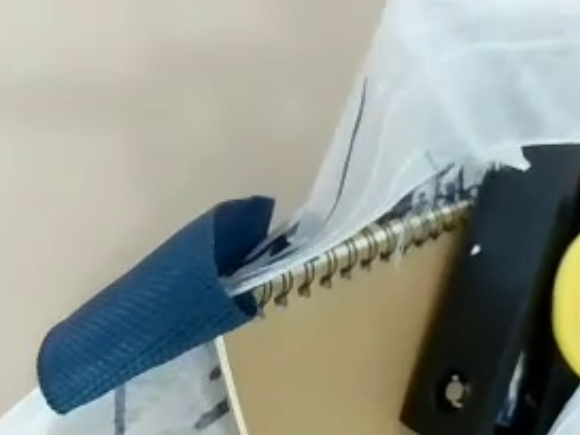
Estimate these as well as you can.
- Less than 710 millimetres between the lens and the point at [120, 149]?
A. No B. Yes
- B. Yes
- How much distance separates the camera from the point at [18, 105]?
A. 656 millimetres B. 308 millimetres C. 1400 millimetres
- B. 308 millimetres
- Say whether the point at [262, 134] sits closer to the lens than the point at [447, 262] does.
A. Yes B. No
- B. No
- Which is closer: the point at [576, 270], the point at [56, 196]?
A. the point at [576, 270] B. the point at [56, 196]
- A. the point at [576, 270]
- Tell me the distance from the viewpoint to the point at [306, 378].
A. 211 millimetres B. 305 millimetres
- A. 211 millimetres
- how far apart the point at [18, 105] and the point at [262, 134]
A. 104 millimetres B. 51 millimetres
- A. 104 millimetres
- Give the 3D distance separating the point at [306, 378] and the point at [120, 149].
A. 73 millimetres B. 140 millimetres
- B. 140 millimetres
